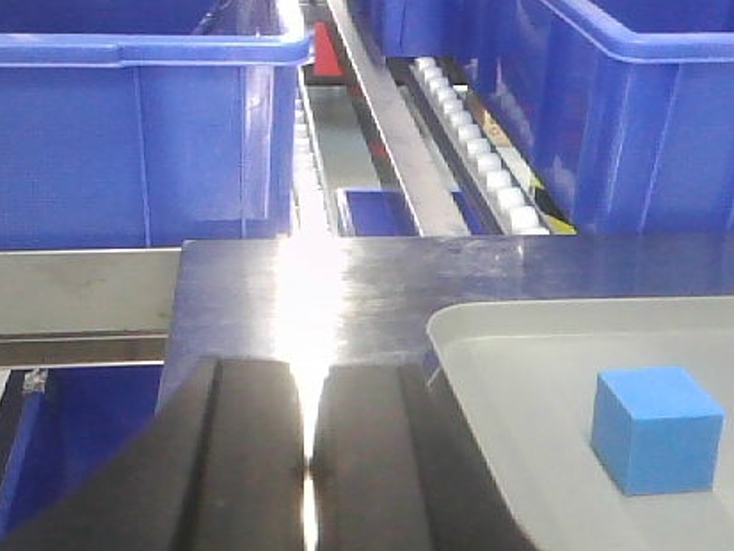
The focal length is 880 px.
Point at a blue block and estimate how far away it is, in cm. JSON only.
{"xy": [653, 429], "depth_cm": 31.9}
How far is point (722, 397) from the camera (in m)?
0.395
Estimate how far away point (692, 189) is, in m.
0.596
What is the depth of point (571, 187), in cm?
63.5
